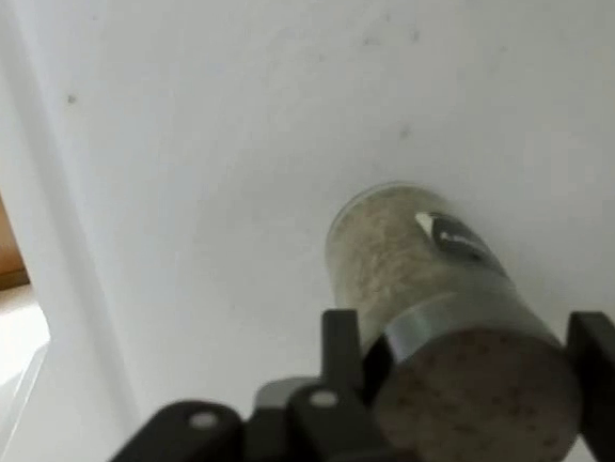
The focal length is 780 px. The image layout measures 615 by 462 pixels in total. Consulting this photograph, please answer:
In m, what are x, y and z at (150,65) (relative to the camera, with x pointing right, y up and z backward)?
(-0.045, 0.047, -0.227)

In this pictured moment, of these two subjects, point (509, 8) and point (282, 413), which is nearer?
point (282, 413)

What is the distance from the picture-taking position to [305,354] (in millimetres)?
269

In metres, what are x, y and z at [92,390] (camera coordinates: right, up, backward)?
(-0.074, -0.055, -0.268)

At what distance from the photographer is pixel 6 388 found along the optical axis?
3.292 ft

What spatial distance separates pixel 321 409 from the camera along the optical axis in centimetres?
12.1

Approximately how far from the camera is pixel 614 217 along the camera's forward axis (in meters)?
0.260

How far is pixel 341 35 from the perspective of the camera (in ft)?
0.749

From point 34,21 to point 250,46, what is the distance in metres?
0.059

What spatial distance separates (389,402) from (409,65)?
0.394 ft

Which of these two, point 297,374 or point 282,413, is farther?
point 297,374

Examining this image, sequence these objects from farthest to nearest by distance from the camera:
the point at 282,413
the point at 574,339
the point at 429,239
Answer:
1. the point at 429,239
2. the point at 574,339
3. the point at 282,413

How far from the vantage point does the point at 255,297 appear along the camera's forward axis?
0.259 metres

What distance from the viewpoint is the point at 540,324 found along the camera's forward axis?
0.500ft

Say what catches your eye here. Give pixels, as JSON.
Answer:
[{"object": "glass spice jar", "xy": [424, 288]}]

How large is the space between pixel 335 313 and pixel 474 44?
111 millimetres

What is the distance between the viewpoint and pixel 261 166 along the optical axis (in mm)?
241
